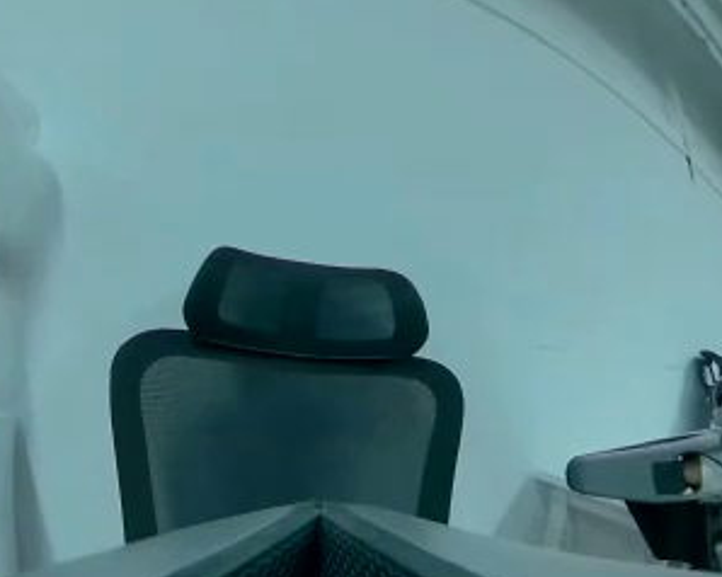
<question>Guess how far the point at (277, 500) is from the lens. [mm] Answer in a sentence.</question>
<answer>The distance between the lens and the point at (277, 500) is 448 mm.</answer>
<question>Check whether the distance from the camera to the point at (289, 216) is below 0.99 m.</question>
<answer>Yes</answer>
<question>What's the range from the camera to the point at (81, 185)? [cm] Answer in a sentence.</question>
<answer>The camera sees the point at (81, 185) at a depth of 55.4 cm.</answer>
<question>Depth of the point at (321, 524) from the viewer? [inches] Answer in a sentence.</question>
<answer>Looking through the camera, the point at (321, 524) is about 3.5 in away.</answer>
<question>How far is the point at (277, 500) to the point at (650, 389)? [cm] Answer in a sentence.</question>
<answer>Measured point to point, the point at (277, 500) and the point at (650, 389) are 137.1 cm apart.</answer>
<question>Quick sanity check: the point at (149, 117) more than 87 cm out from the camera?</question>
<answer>No</answer>
